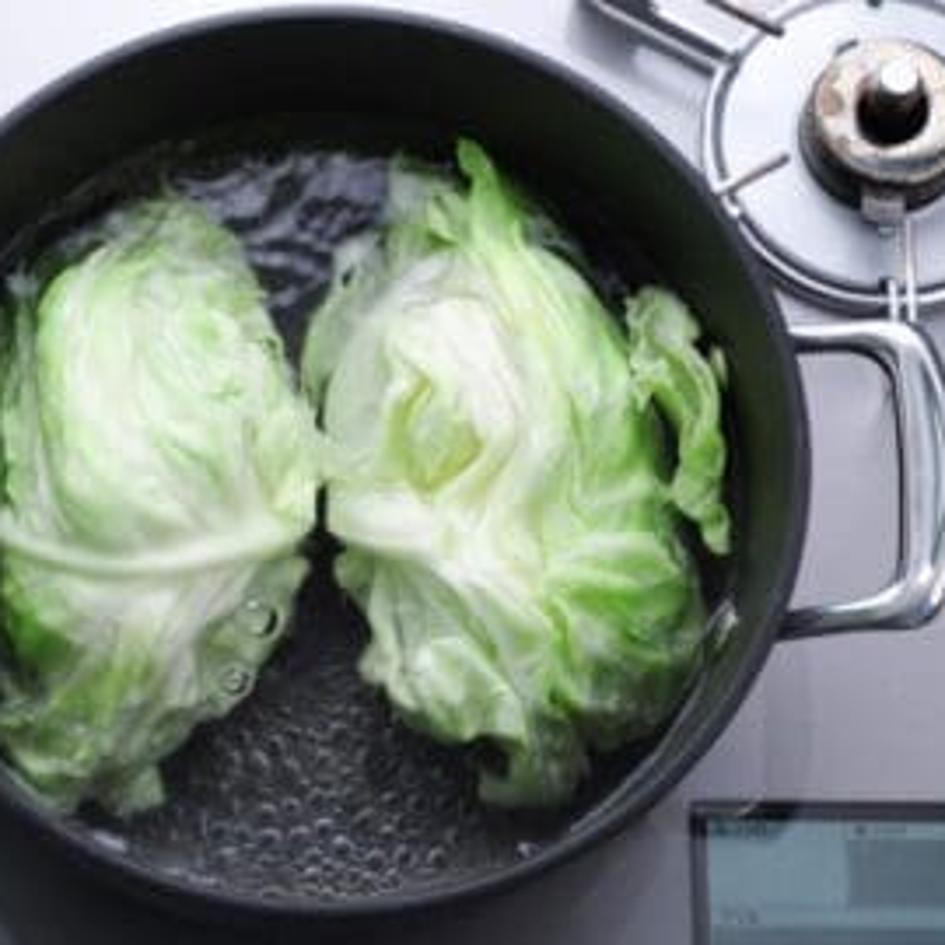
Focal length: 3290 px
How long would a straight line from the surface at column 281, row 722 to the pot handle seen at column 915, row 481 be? Roughly 18.6cm
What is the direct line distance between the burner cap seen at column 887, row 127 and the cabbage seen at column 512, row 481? Roughly 15.3cm
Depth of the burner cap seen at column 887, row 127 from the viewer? Roughly 93.6cm
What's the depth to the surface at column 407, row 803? Roughly 90.9cm
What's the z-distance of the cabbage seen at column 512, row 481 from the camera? Roughly 89.6cm
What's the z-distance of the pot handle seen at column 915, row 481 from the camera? Roughly 89.3cm
